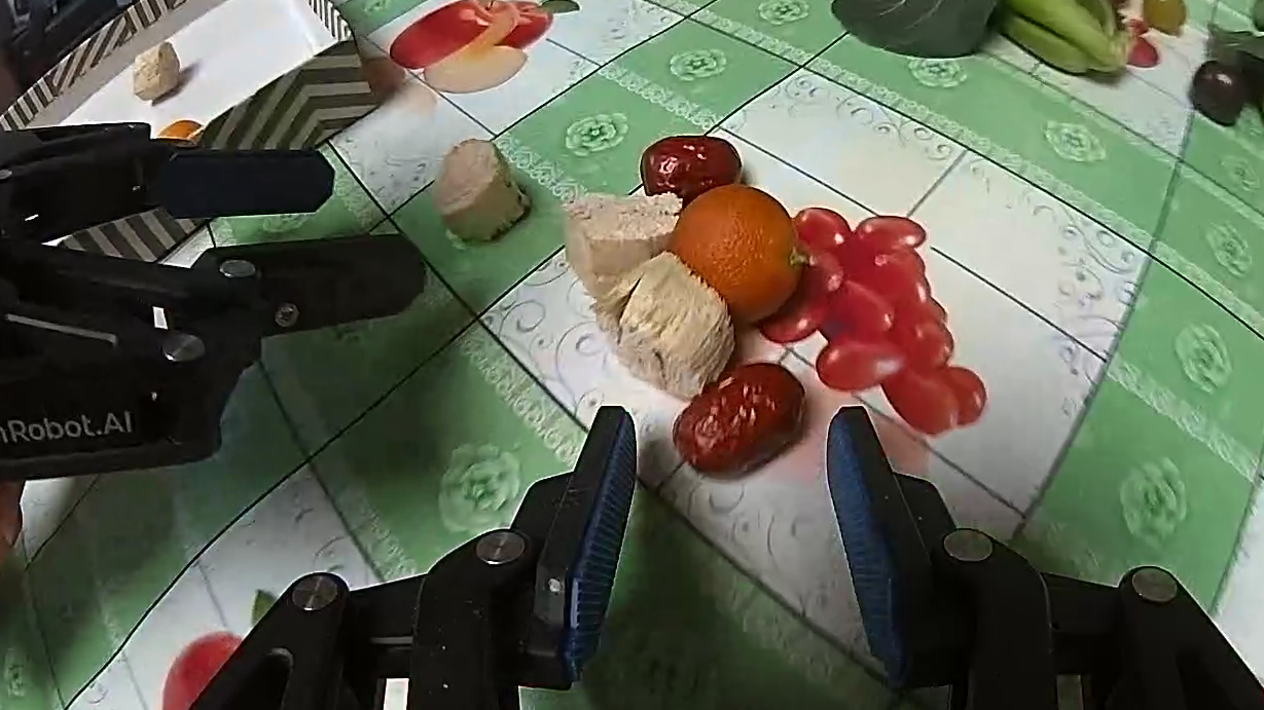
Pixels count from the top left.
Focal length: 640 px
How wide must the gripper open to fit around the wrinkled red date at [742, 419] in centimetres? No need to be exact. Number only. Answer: 2
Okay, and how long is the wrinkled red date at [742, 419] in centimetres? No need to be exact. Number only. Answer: 3
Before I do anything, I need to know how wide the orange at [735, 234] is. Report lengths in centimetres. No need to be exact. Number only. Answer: 3
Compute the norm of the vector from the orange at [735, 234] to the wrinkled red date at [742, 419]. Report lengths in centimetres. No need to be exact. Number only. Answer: 4
